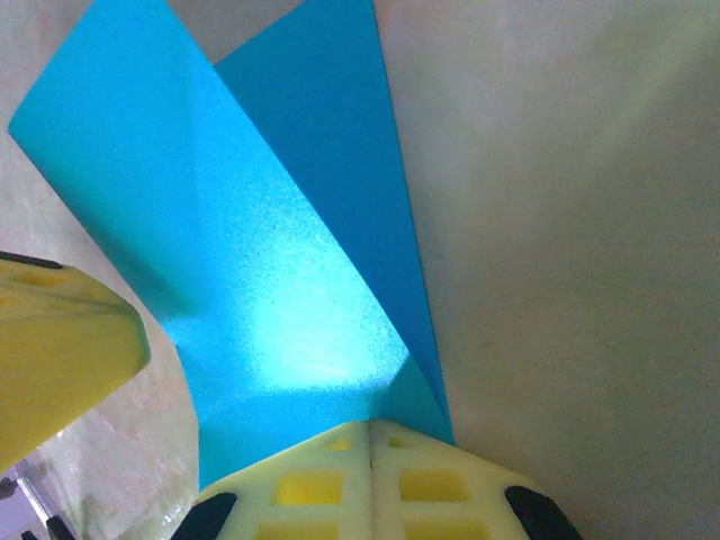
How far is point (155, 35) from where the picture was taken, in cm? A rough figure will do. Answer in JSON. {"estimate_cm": 10}
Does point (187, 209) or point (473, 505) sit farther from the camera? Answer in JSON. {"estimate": "point (187, 209)"}
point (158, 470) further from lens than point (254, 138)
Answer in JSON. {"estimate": true}
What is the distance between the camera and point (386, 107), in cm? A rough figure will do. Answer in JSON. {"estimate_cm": 7}
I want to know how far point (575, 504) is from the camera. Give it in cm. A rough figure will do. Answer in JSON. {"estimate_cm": 7}
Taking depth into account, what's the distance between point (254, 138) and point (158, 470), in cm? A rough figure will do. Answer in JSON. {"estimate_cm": 18}
